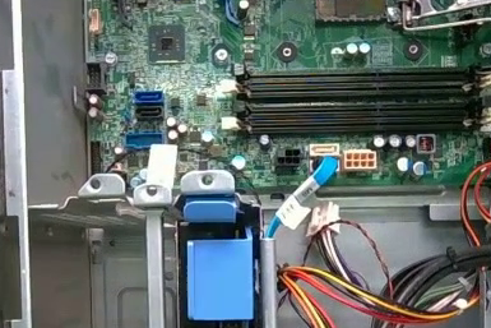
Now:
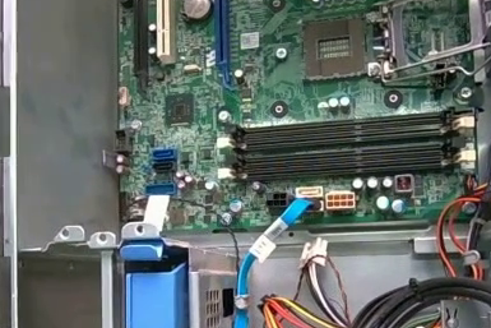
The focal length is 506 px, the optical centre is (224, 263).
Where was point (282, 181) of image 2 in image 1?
[290, 136]
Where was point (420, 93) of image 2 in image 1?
[441, 46]
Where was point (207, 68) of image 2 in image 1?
out of view
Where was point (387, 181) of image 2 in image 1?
[410, 141]
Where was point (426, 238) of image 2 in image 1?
[442, 204]
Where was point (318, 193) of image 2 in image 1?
[333, 151]
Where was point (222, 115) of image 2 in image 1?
[220, 54]
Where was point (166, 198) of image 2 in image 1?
[174, 150]
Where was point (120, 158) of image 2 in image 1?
[93, 99]
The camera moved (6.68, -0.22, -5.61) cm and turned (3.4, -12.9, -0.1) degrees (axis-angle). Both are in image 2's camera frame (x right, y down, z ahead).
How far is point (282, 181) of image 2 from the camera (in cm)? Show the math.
Same point in image 1: (290, 136)
Lens distortion: small
Without the rotation = (290, 136) rotated by (-3.4, 12.9, 0.1) degrees = (410, 162)
Shift in x = 410 - 282 = 128 px
Pixels from centre = 410 - 224 = 186 px
Depth = (focal length * move right - pixels from centre * move ahead) / shift = (506 * 6.68 - 186 * (-5.61)) / 128 = (3380.08 - (-1043.46)) / 128 = 4423.54 / 128 = 34.6 cm
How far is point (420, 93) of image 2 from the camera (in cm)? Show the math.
Same point in image 1: (441, 46)
Lens distortion: small
Without the rotation = (441, 46) rotated by (-3.4, 12.9, 0.1) degrees = (585, 55)
Shift in x = 585 - 420 = 165 px
Pixels from centre = 585 - 224 = 361 px
Depth = (focal length * move right - pixels from centre * move ahead) / shift = (506 * 6.68 - 361 * (-5.61)) / 165 = (3380.08 - (-2025.21)) / 165 = 5405.29 / 165 = 32.8 cm
